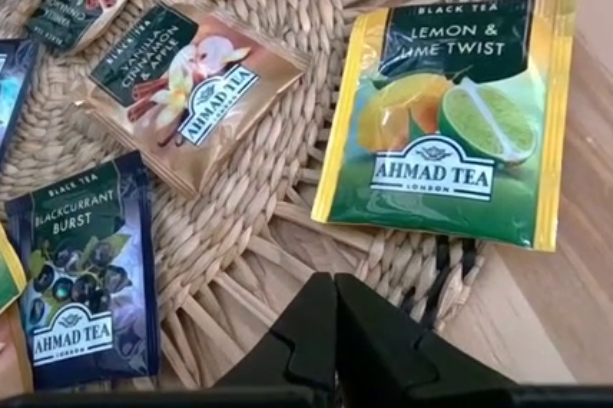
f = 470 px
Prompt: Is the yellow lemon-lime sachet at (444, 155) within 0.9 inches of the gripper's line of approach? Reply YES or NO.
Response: NO

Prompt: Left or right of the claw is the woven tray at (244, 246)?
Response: left

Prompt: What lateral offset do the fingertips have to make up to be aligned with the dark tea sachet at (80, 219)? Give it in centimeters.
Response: left by 9 centimeters

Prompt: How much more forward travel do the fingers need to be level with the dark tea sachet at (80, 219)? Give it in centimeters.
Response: 6 centimeters

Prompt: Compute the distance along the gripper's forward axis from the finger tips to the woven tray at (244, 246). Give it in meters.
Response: 0.04 meters

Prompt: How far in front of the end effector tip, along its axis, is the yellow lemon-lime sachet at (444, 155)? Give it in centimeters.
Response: 3 centimeters

